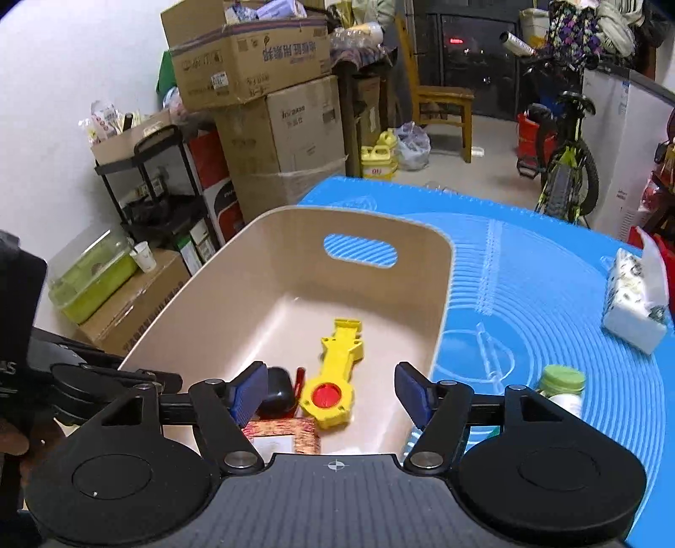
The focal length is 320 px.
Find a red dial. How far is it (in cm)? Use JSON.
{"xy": [326, 396], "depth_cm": 26.3}
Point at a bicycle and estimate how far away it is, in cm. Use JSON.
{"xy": [565, 169], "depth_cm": 53.8}
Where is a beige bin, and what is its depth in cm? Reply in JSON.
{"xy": [371, 219], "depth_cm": 29.2}
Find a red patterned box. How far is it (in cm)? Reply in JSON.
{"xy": [283, 436], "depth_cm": 20.4}
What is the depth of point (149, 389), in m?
0.082
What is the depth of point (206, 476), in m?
0.049
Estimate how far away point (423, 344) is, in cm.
31.0
